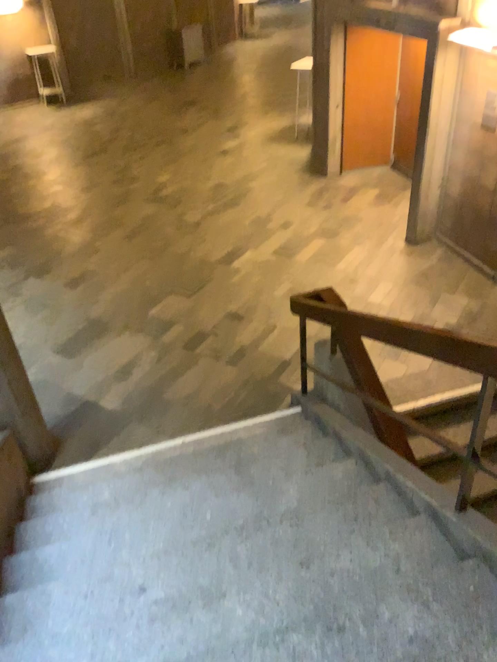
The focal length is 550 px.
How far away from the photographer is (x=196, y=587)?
2.24 m

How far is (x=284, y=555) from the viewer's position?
2.33m

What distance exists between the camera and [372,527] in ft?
7.94

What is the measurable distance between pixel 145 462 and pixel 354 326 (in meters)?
1.78

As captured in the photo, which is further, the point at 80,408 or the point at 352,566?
the point at 80,408

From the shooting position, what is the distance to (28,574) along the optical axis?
254 centimetres

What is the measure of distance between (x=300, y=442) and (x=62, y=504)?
148cm

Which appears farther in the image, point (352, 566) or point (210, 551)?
point (210, 551)

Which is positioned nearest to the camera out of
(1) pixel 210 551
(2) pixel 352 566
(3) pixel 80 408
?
(2) pixel 352 566

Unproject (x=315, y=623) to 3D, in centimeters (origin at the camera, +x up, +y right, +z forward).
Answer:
(-105, 24, 193)

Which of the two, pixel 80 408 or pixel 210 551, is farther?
pixel 80 408

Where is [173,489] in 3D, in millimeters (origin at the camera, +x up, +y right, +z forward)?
(-955, -428, 3186)

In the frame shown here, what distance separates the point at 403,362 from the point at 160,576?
3.06 meters

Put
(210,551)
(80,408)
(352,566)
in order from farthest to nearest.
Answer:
(80,408), (210,551), (352,566)

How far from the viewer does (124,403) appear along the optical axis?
176 inches

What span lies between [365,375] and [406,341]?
35.2 inches

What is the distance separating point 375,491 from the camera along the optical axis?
2738 millimetres

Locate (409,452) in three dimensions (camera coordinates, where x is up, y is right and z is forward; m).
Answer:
(-0.78, 0.97, 3.32)

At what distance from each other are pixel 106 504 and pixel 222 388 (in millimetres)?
1605

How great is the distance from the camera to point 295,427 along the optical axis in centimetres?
381

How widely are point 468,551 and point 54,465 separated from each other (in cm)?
276

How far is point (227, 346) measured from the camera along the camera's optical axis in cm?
498

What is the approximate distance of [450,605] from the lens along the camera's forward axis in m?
1.91
